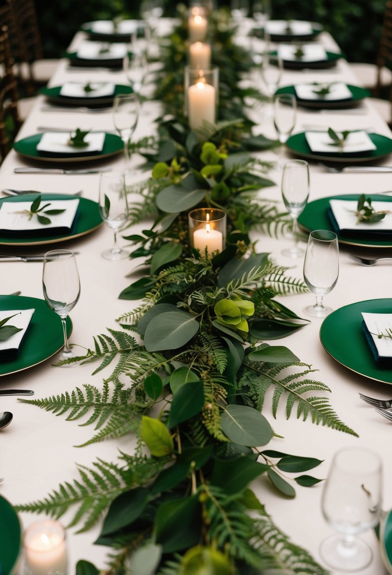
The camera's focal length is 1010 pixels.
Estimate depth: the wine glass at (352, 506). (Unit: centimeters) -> 160.6 centimeters
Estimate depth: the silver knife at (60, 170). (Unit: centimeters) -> 274.1 centimeters
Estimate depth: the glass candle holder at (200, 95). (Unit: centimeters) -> 269.6 centimeters
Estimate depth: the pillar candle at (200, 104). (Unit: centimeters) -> 270.1 centimeters
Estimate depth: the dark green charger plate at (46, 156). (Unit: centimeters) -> 277.2 centimeters
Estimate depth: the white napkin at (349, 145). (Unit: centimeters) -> 279.3 centimeters
